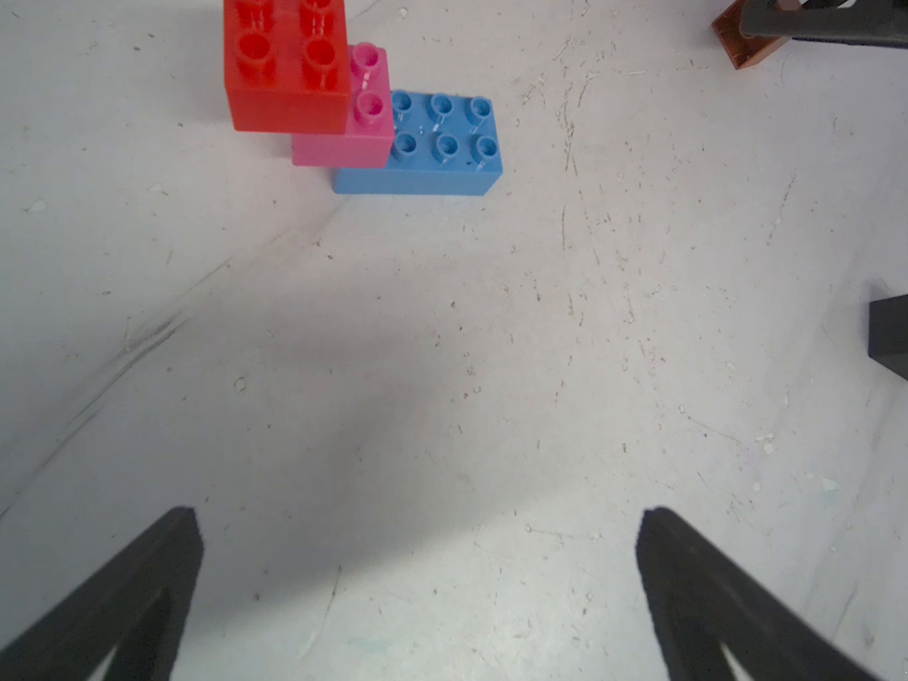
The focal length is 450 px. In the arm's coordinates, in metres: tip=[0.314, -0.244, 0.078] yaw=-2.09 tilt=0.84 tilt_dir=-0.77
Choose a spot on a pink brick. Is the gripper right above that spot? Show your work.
Pink brick: pixel (363, 146)
Going straight down, the gripper lands at: (376, 502)
Gap right in the picture ≈ -0.016 m
Gap up in the picture ≈ 0.102 m
Picture right, in the arm's axes = (cos(yaw), sin(yaw)) = (cos(-2.09), sin(-2.09)) = (-0.496, -0.868)
Picture up, in the arm's axes = (-sin(yaw), cos(yaw)) = (0.868, -0.496)
Move = gap right · picture right + gap up · picture up = -0.016 · (-0.496, -0.868) + 0.102 · (0.868, -0.496) = (0.096, -0.037) m
Target = tip + move = (0.314, -0.244) + (0.096, -0.037) = (0.410, -0.281) m
Length of the move = √(0.096² + (-0.037)²) = 0.103 m
Lined up (within 0.02 m)? 0.103 ≥ 0.02, so no
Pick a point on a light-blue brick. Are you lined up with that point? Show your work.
Light-blue brick: pixel (446, 157)
Going straight down, the gripper lands at: (376, 502)
Gap right in the picture ≈ 0.016 m
Gap up in the picture ≈ 0.109 m
Picture right, in the arm's axes = (cos(yaw), sin(yaw)) = (cos(-2.09), sin(-2.09)) = (-0.496, -0.868)
Picture up, in the arm's axes = (-sin(yaw), cos(yaw)) = (0.868, -0.496)
Move = gap right · picture right + gap up · picture up = 0.016 · (-0.496, -0.868) + 0.109 · (0.868, -0.496) = (0.087, -0.068) m
Target = tip + move = (0.314, -0.244) + (0.087, -0.068) = (0.401, -0.312) m
Length of the move = √(0.087² + (-0.068)²) = 0.110 m
Lined up (within 0.02 m)? 0.110 ≥ 0.02, so no
